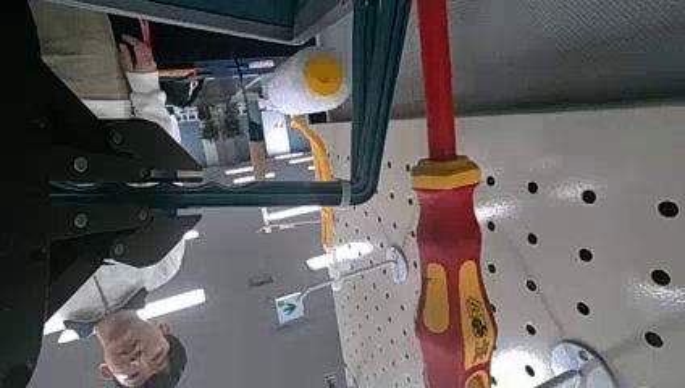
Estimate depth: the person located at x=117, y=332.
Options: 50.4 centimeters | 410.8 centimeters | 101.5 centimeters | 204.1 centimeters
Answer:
101.5 centimeters
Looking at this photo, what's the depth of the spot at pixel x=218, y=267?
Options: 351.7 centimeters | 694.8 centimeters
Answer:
351.7 centimeters
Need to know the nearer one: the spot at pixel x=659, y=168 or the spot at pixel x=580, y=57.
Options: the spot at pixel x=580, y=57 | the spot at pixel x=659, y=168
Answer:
the spot at pixel x=659, y=168
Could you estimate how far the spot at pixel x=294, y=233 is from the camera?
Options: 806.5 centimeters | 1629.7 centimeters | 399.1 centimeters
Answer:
399.1 centimeters
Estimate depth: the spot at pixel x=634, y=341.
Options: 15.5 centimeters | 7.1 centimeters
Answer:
15.5 centimeters
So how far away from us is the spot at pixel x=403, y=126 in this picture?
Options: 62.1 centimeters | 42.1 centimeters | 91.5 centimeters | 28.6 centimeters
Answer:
28.6 centimeters
